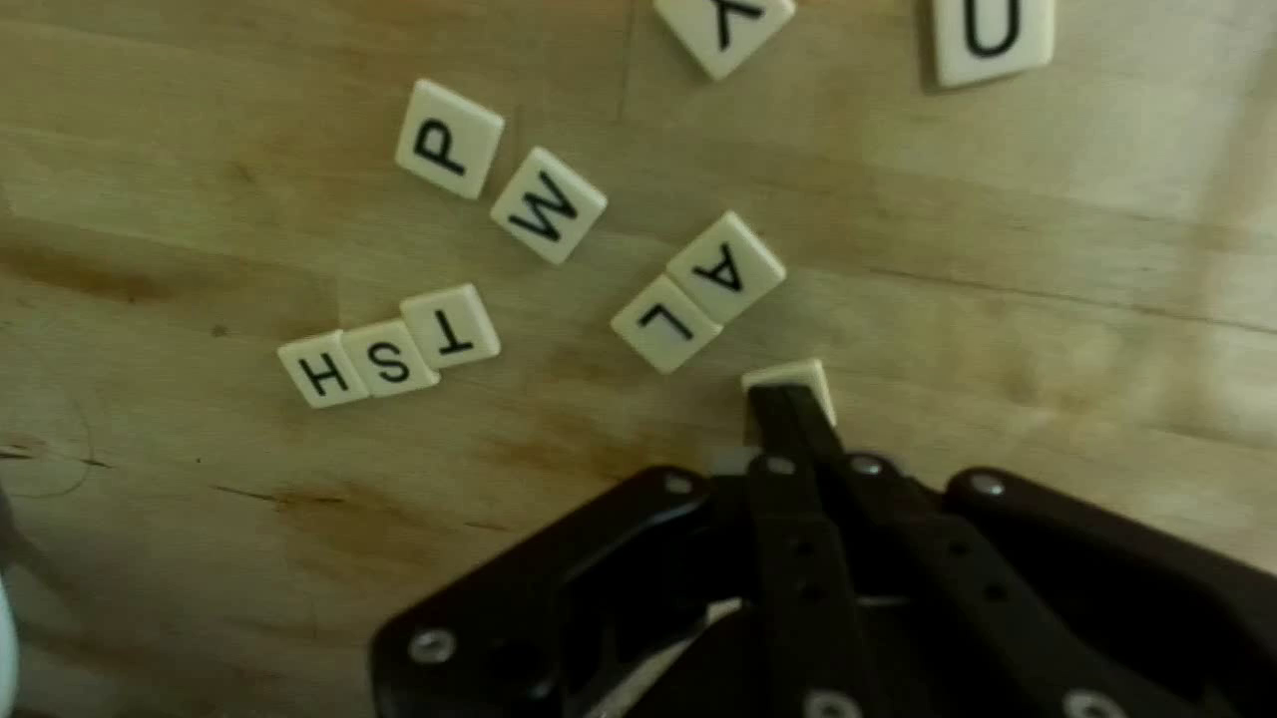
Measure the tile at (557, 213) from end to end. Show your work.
Physical size ≈ 1.9 cm
Endpoints: (512, 179), (585, 235)
Apparent size = √((585 - 512)² + (235 - 179)²) = 92 px
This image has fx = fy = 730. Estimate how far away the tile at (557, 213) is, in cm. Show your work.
Depth = focal length · physical size / apparent size = 730 · 1.9 / 92 = 15.1 cm
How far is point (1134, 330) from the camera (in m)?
0.156
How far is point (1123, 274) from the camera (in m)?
0.150
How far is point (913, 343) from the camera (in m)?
0.164
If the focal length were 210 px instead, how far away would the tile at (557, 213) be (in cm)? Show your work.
Depth = focal length · physical size / apparent size = 210 · 1.9 / 92 = 4.3 cm
